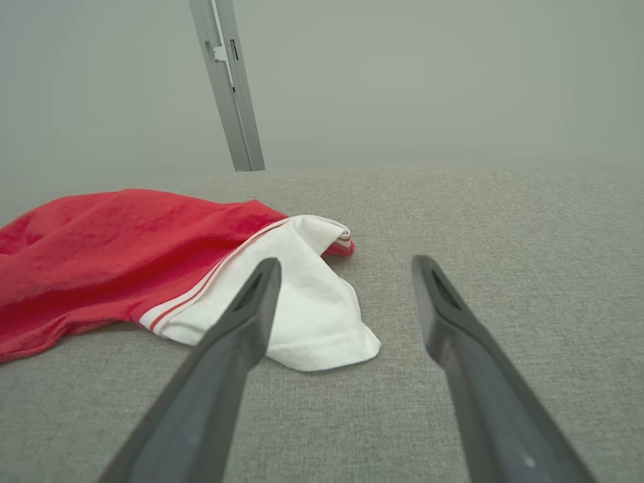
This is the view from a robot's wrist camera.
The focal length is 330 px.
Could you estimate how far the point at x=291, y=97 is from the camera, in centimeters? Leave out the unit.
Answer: 67.2
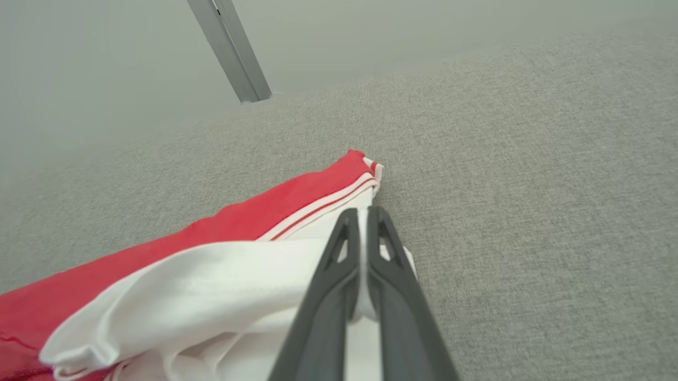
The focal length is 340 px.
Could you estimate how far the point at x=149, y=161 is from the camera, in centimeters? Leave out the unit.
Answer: 33.6
